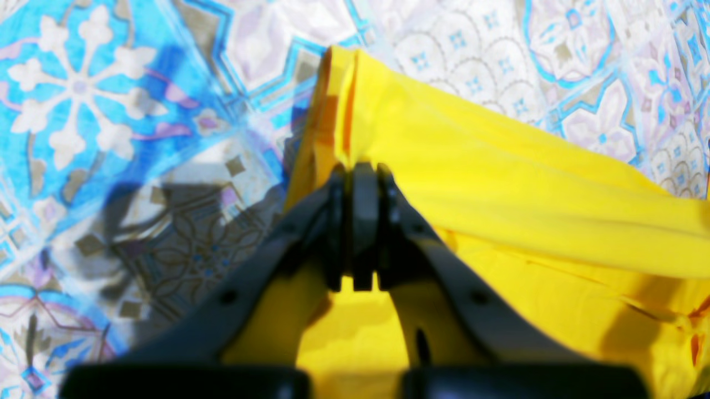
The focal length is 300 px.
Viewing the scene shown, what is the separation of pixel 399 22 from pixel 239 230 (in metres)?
0.133

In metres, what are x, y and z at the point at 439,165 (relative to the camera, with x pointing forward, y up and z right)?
(0.161, 0.020, 0.042)

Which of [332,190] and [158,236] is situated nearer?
[332,190]

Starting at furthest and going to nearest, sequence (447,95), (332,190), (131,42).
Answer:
(447,95)
(131,42)
(332,190)

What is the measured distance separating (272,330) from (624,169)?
25.0 centimetres

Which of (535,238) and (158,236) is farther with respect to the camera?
(535,238)

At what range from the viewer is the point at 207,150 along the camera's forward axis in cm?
13.5

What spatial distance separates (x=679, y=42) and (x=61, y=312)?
0.425 metres

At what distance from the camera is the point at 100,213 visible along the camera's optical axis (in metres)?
0.127

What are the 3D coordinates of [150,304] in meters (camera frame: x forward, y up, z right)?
(0.136, -0.046, -0.095)

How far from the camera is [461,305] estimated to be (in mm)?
62

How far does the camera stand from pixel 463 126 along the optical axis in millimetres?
165

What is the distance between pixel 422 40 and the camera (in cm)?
16.2

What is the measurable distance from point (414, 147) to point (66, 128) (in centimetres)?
15.1

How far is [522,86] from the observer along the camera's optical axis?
0.609 ft

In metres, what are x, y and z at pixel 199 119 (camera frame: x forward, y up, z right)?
(0.134, 0.037, -0.071)

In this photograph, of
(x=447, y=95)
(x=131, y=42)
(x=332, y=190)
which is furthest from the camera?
(x=447, y=95)

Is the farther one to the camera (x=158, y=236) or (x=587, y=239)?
(x=587, y=239)

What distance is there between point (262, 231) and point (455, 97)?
0.415 feet

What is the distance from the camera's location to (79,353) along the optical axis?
131 millimetres

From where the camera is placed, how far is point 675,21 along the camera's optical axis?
223 millimetres

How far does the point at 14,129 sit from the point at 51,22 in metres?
0.045

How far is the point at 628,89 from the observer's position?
8.50 inches
